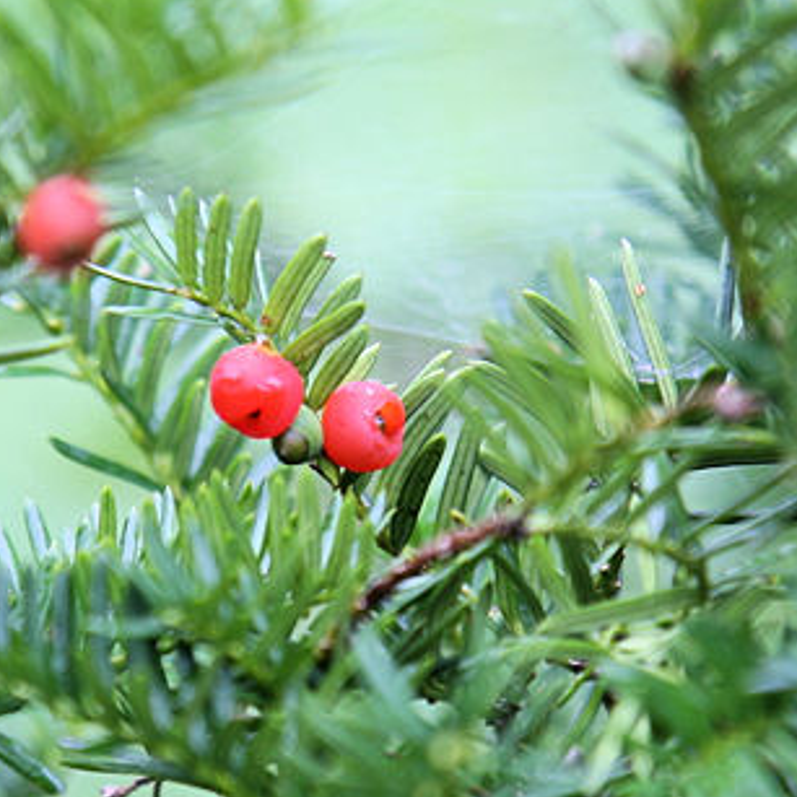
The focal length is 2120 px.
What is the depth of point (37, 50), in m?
0.211
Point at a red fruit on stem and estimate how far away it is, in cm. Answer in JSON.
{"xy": [61, 221], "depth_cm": 21.4}
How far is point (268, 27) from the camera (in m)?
0.210
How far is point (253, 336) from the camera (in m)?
0.309
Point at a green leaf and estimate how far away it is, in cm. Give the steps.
Location: (647, 325)
Endpoints: (624, 240), (673, 406)
Size in the image = √((673 - 624)² + (406 - 240)²) = 173 px
Physical size ≈ 2.4 cm
Depth = focal length · physical size / size in the image = 2120 · 2.4 / 173 = 29.4 cm
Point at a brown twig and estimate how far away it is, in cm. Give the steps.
Location: (427, 562)
Endpoints: (318, 658), (520, 512)
Size in the image = √((520 - 318)² + (658 - 512)²) = 249 px
Physical size ≈ 2.9 cm
Depth = focal length · physical size / size in the image = 2120 · 2.9 / 249 = 24.7 cm
